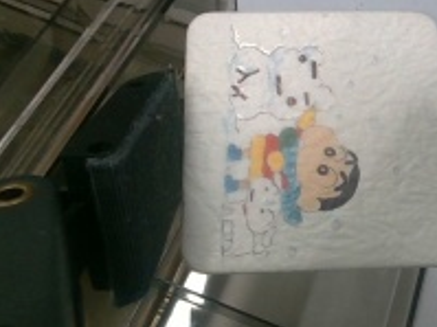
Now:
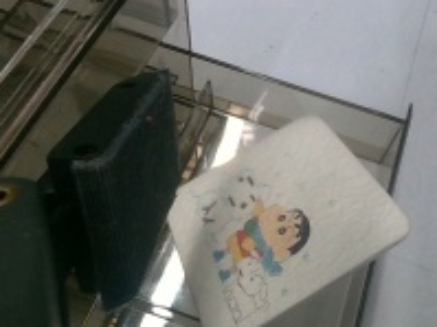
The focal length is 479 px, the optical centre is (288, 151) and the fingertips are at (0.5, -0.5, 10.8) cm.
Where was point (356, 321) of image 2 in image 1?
[407, 326]
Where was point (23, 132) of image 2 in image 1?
[81, 124]
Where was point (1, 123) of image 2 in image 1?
[62, 115]
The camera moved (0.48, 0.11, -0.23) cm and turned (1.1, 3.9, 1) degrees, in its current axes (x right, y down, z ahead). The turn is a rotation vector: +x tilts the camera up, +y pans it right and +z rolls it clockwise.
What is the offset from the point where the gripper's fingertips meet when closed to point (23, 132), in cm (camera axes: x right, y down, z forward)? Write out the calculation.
Match in image 1: (81, 124)
Lens distortion: small
Corrected for the turn = (81, 124) rotated by (-1.1, -3.9, -1) degrees = (41, 137)
Parallax in x = 41 - 23 = 18 px
Pixels from centre = 41 - 288 = -247 px
Depth = (focal length * move right - pixels from centre * move ahead) / parallax = (479 * 0.48 - (-247) * (-0.23)) / 18 = (229.92 - 56.81) / 18 = 173.11 / 18 = 9.6 cm
Right of the camera = (x - centre x) * depth / focal length = (23 - 288) * 9.6 / 479 = -5.3 cm
Down from the camera = (y - centre y) * depth / focal length = (132 - 151) * 9.6 / 479 = -0.4 cm
Offset = (right, down, depth) - fingertips = (-5.3, -0.4, 9.6) - (0.5, -0.5, 10.8) = (-5.8, 0.1, -1.2) cm
Between the fingers? no
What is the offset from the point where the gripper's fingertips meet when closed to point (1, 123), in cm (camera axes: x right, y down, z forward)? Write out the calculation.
Match in image 1: (62, 115)
Lens distortion: small, but the point shifts too little to triangulate reliably
Depth: about 9.1 cm
Right of the camera = (x - centre x) * depth / focal length = (1 - 288) * 9.1 / 479 = -5.5 cm
Down from the camera = (y - centre y) * depth / focal length = (123 - 151) * 9.1 / 479 = -0.5 cm
Offset = (right, down, depth) - fingertips = (-5.5, -0.5, 9.1) - (0.5, -0.5, 10.8) = (-6.0, 0.0, -1.7) cm
Between the fingers? no
